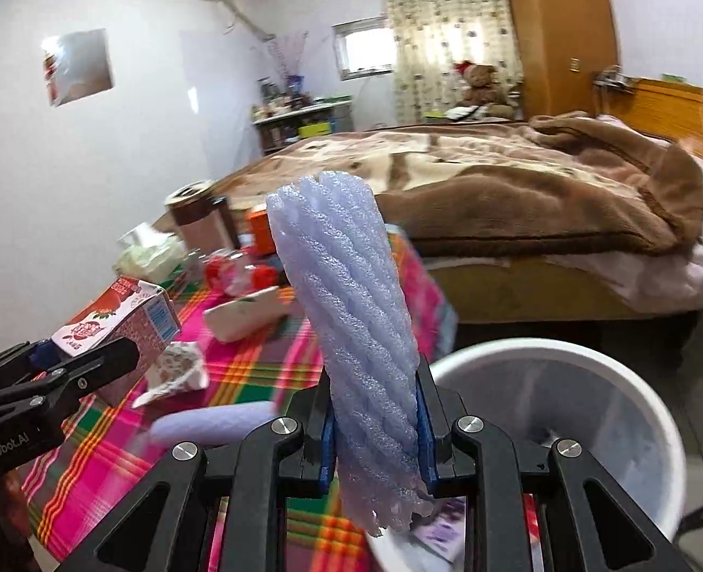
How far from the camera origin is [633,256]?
447 mm

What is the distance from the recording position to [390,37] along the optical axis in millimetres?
2093

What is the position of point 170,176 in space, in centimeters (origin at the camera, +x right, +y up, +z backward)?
(-107.5, 63.7, -165.8)

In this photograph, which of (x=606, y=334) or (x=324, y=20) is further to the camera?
(x=324, y=20)

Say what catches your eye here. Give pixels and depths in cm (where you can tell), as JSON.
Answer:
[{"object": "bin", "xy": [639, 408], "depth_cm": 17.5}, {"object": "foam net", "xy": [353, 328]}]

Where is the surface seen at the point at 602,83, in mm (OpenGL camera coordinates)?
(1349, 1106, -1131)

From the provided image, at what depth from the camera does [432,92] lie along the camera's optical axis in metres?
2.241

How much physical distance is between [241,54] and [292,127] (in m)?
0.799

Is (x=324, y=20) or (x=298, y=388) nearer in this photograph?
(x=298, y=388)

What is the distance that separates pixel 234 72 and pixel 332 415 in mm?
2733

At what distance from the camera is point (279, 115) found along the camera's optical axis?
2321 mm

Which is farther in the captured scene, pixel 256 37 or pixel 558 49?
pixel 256 37

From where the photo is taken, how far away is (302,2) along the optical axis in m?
2.028

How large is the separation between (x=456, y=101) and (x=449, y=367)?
8.579 feet

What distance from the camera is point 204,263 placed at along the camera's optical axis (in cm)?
41.0

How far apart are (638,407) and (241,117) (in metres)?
2.702

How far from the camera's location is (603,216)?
47.8 centimetres

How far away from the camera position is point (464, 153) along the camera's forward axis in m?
1.129
